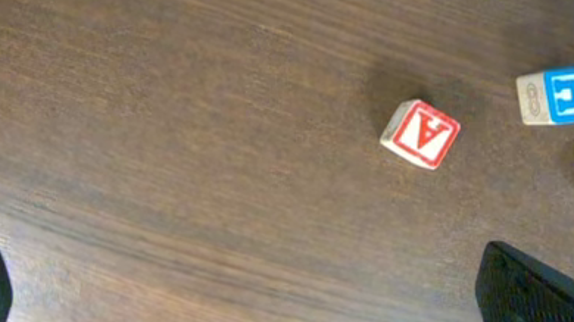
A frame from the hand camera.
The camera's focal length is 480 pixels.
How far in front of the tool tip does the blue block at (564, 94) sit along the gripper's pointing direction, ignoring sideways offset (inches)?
6.8 inches.
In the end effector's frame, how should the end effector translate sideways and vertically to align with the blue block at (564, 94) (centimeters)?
18.0 centimeters to the right and 4.1 centimeters down.
